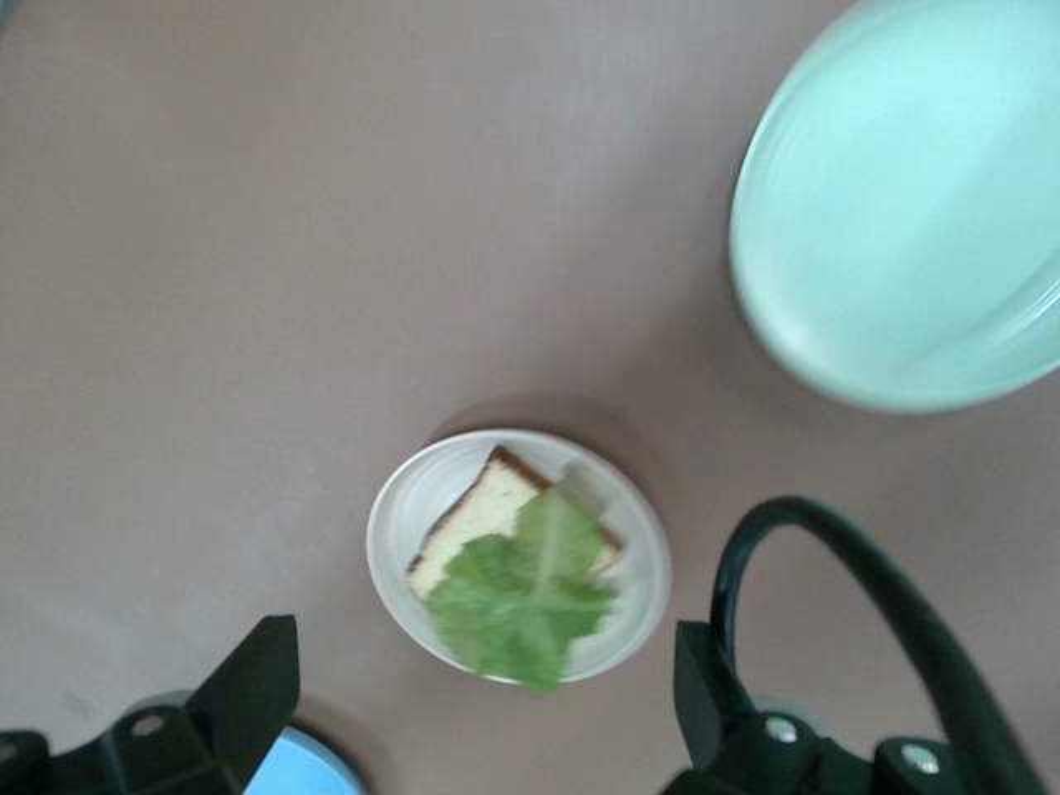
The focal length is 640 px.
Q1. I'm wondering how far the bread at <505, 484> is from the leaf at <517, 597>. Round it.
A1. It comes to 8 centimetres.

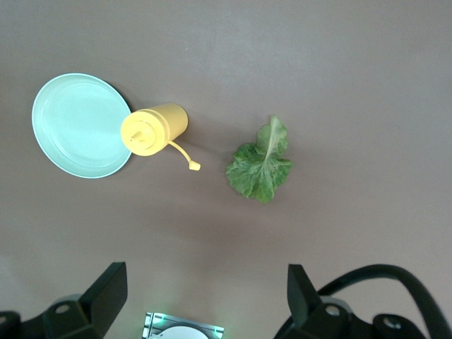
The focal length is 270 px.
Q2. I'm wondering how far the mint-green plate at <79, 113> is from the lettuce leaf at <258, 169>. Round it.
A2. It comes to 36 centimetres.

